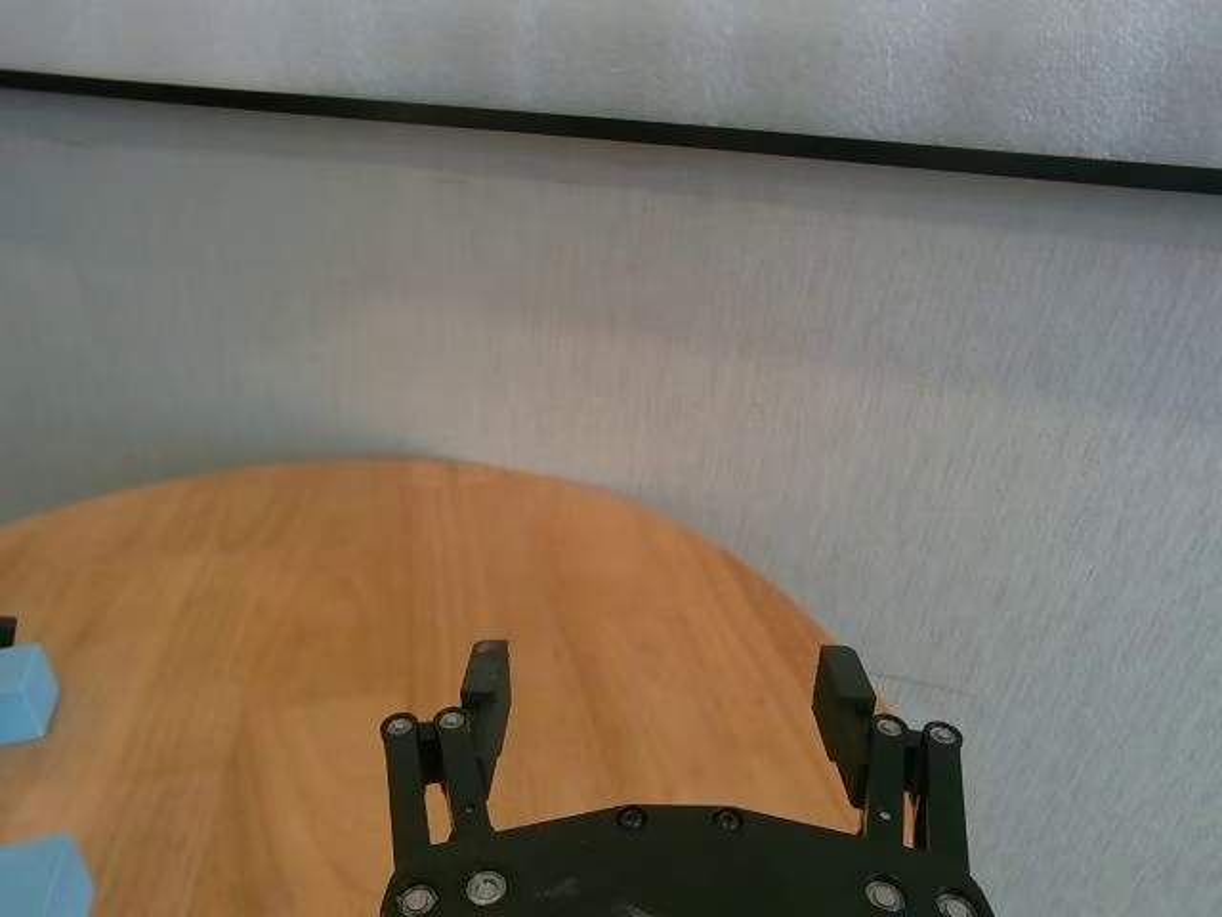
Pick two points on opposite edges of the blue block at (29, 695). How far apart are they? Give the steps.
Real size ≈ 4.1 cm
Endpoints: (29, 644), (29, 740)
Size in the image = 740 - 644 = 96 px
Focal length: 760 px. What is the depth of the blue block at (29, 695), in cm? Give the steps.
Distance = focal length * real size / size in the image = 760 * 4.1 / 96 = 32.5 cm
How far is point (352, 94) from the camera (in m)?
0.450
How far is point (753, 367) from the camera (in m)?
0.481
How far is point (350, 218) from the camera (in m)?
0.511
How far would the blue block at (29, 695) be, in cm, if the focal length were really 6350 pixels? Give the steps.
Distance = focal length * real size / size in the image = 6350 * 4.1 / 96 = 271.2 cm
